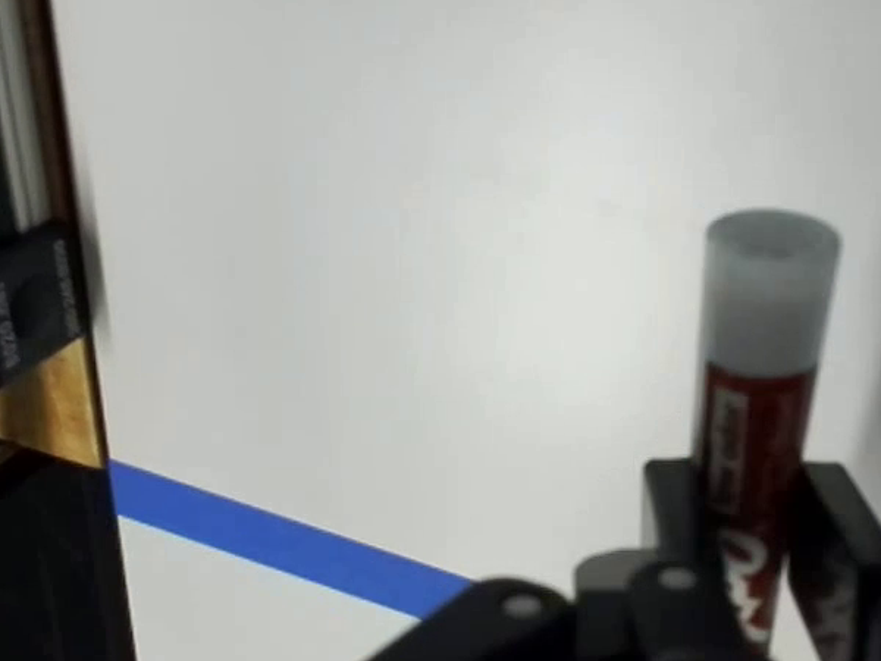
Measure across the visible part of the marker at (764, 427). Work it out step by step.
True span ≈ 1.6 cm
Edge pixels: (697, 418), (805, 433)
Apparent span = sqrt((805 - 697)^2 + (433 - 418)^2) = 109 px
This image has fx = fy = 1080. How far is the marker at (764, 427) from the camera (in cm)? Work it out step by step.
Distance from the camera = focal length * true span / apparent span = 1080 * 1.6 / 109 = 15.9 cm
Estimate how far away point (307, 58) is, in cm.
25.6
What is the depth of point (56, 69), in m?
0.279
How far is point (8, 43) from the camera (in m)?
0.266
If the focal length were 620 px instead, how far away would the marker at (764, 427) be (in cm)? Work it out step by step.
Distance from the camera = focal length * true span / apparent span = 620 * 1.6 / 109 = 9.1 cm
